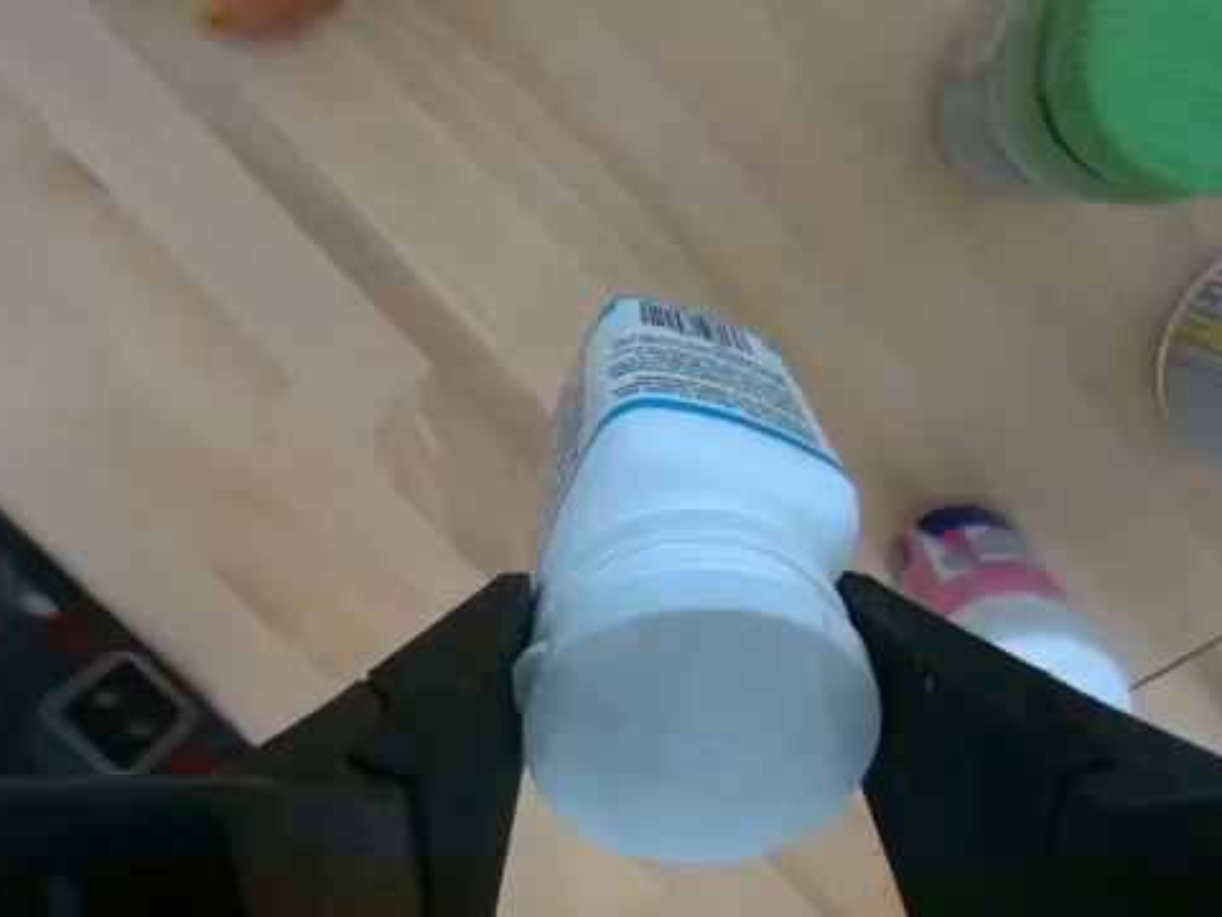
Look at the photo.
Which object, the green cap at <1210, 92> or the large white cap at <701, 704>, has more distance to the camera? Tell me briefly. I think the green cap.
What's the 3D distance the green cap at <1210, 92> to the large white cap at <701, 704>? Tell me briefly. Close to 4 in.
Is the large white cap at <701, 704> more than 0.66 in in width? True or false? true
